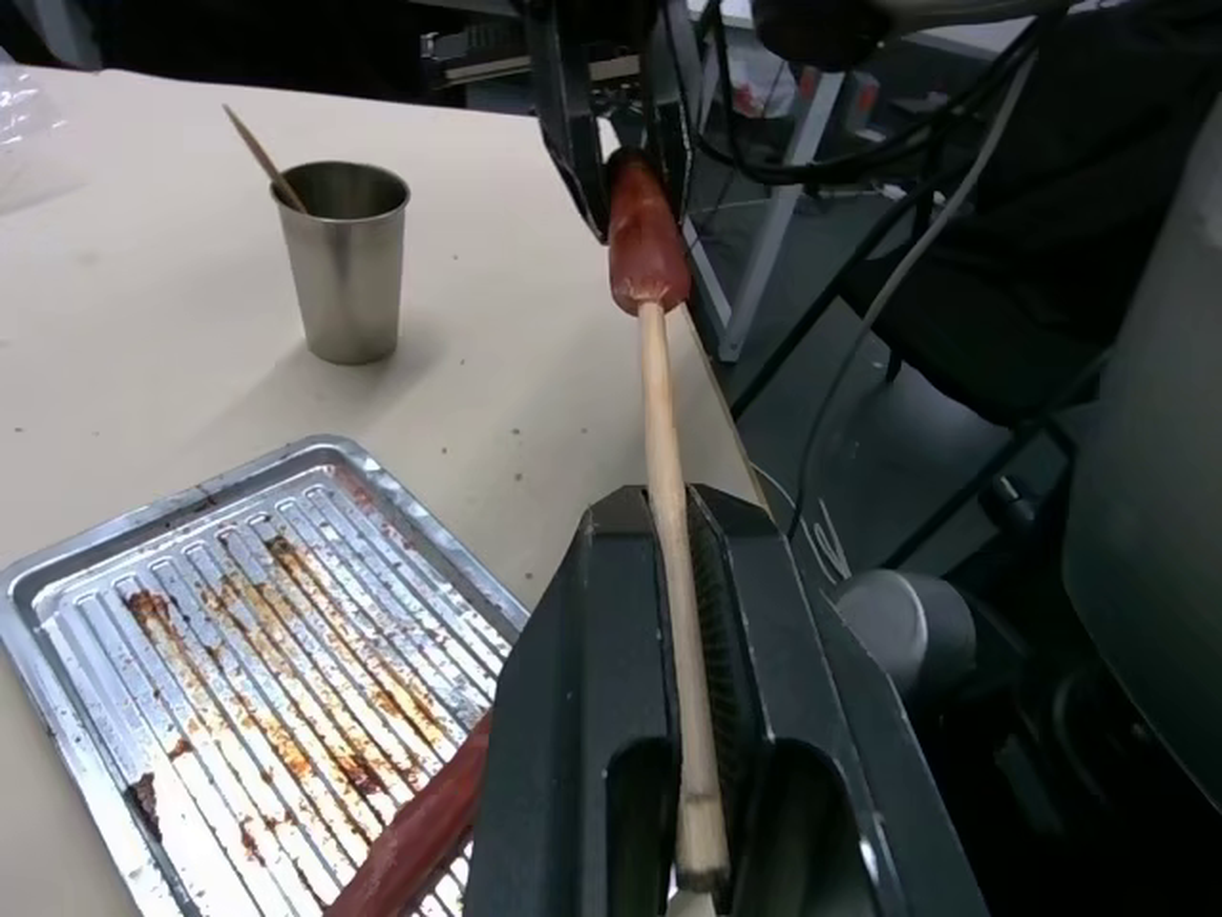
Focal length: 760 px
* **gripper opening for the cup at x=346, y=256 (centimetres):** 5.1
